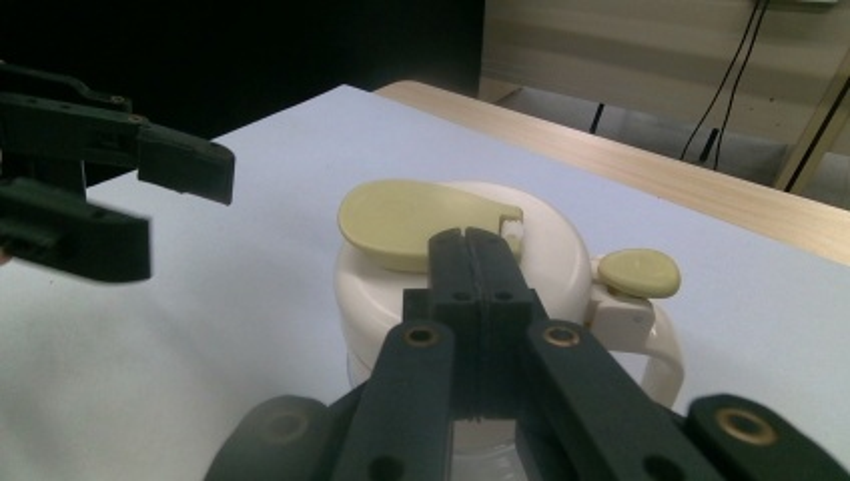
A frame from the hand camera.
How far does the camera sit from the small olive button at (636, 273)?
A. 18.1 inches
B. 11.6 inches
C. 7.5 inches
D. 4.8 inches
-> D. 4.8 inches
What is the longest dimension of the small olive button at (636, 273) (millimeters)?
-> 22 millimeters
